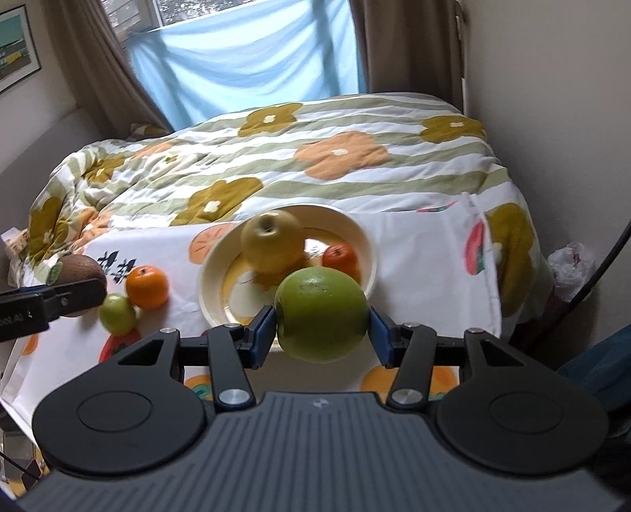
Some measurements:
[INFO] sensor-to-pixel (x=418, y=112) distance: 101.1 cm
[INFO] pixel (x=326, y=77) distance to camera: 142.1 cm
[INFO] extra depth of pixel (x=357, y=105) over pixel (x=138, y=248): 65.3 cm
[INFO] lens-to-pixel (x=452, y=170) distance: 69.6 cm
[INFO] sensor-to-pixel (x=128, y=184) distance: 104.9 cm
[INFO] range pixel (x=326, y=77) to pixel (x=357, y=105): 49.4 cm
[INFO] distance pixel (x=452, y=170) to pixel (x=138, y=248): 73.4 cm
